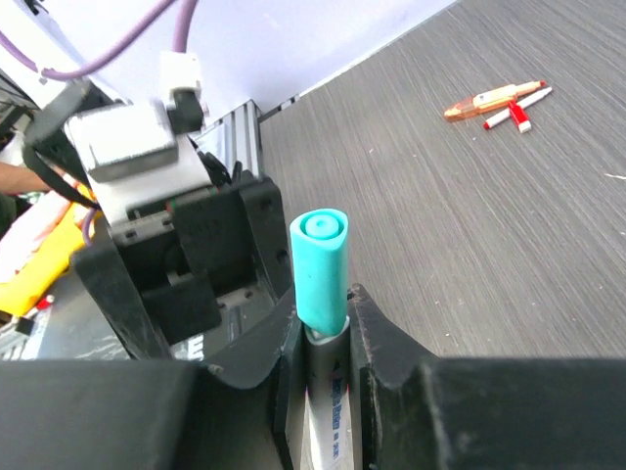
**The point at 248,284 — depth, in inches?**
11.3 in.

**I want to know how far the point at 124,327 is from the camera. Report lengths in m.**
0.219 m.

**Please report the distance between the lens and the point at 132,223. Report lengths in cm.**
22.9 cm.

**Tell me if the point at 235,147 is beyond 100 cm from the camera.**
No.

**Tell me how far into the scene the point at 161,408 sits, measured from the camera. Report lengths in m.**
0.033 m.

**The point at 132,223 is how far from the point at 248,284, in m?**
0.088 m.

